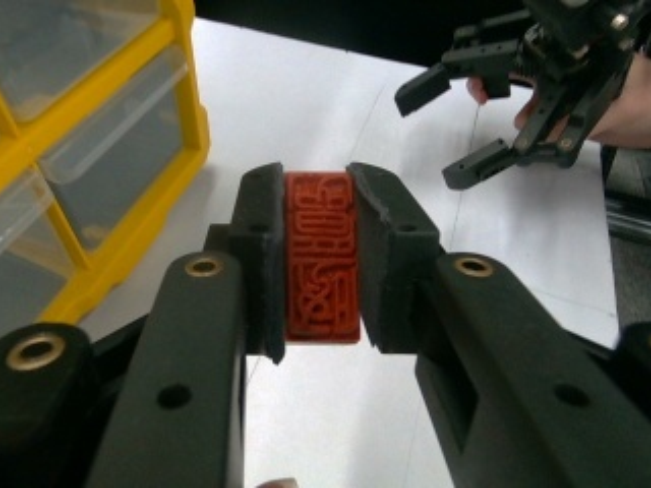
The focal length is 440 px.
**How far away does point (x=194, y=214) sit from the point where this was shot in cm? Digits only.**
31.4

**From the camera, how far is point (x=312, y=297) in cm? Digits only.**
10.2

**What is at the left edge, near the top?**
It is a yellow-framed unit with clear plastic drawers.

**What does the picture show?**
A black gripper holds a red carved block above a white surface, with a yellow-framed drawer unit on the left and another black gripper held by a hand at the upper right.

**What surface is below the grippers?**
A smooth white surface

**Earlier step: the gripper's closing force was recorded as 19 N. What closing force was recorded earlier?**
The recorded closing force was 19 N.

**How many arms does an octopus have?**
Eight arms

**what depth is point (x=200, y=139) at
Use cm. Digits only.**
31.6

**Tell me how far into the scene the red carved block at (x=322, y=261) sits, measured from the camera. Use cm. Digits only.**
10.4

